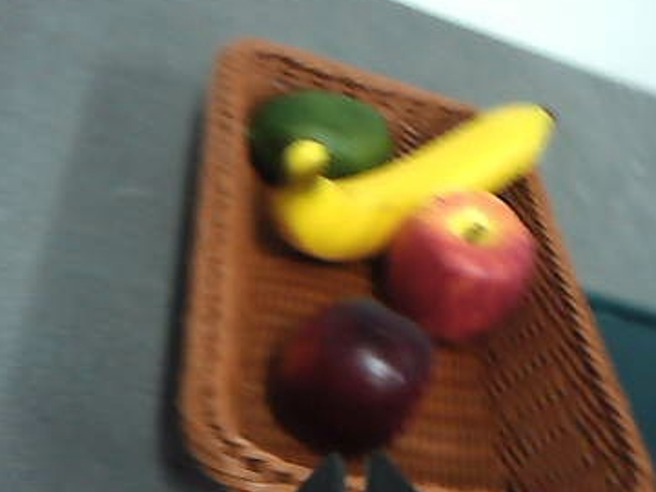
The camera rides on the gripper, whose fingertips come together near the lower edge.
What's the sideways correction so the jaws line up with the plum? From here, 0.3 cm left.
